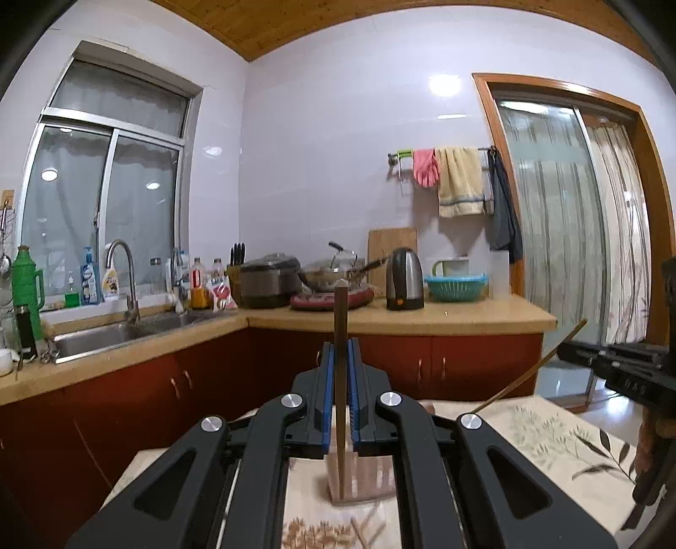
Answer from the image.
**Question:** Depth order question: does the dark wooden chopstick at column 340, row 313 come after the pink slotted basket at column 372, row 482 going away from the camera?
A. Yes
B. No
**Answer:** B.

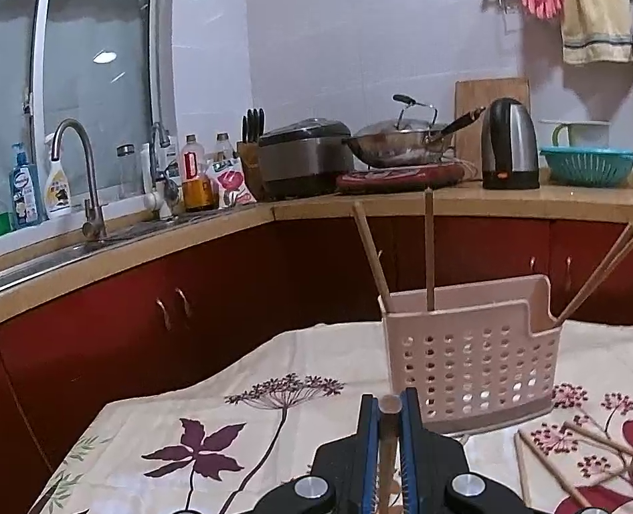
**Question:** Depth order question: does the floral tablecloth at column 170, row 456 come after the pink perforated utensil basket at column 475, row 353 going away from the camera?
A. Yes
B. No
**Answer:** A.

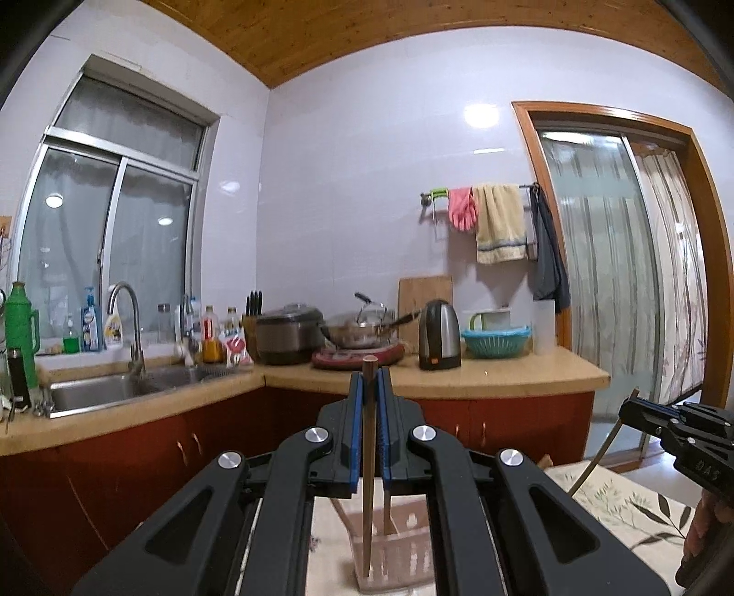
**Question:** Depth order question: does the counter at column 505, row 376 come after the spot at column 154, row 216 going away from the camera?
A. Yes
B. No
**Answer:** B.

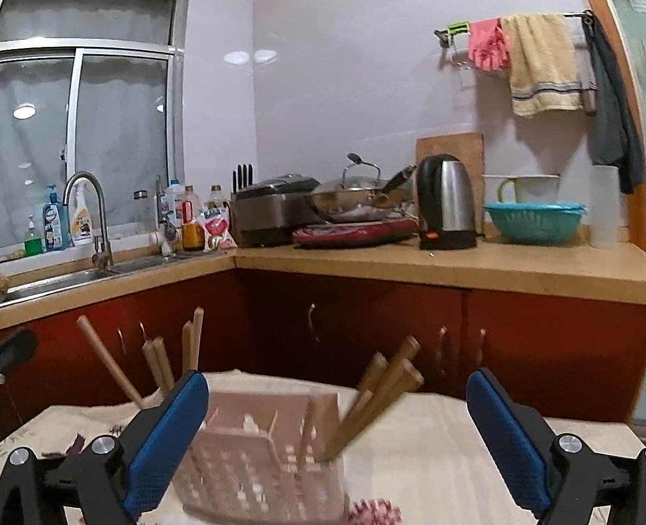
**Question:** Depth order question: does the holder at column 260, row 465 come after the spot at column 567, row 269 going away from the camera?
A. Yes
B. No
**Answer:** B.

